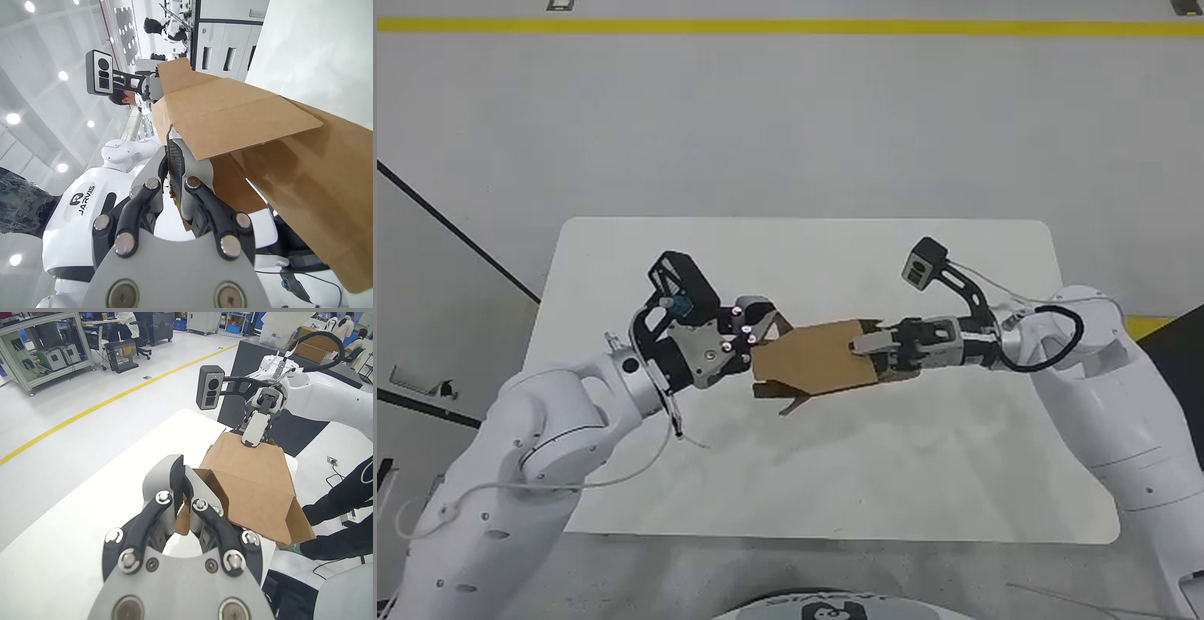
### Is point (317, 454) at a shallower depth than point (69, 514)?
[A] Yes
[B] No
B

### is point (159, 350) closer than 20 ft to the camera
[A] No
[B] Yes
B

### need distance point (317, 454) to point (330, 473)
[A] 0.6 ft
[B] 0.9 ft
B

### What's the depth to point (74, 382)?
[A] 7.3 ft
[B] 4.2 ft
A

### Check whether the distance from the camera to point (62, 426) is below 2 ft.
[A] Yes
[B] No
B

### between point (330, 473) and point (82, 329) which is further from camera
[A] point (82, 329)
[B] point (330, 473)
A

